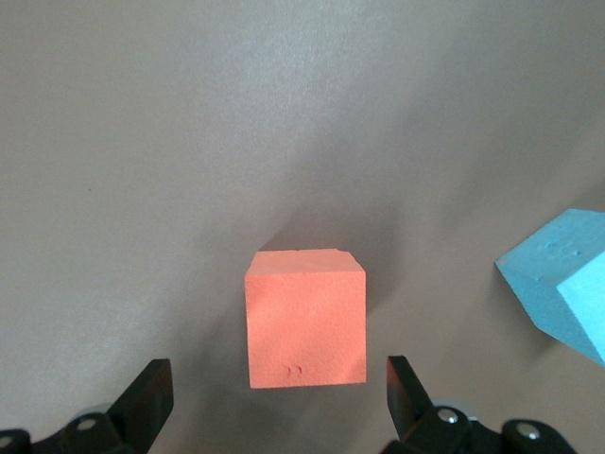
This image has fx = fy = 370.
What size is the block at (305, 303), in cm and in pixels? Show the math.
True span: about 7.5 cm
Edge pixels: (304, 251), (309, 385)
Span in the image = sqrt((309 - 304)^2 + (385 - 251)^2) = 134 px
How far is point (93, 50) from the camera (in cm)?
21.4
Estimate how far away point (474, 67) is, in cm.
22.5
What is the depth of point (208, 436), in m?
0.252
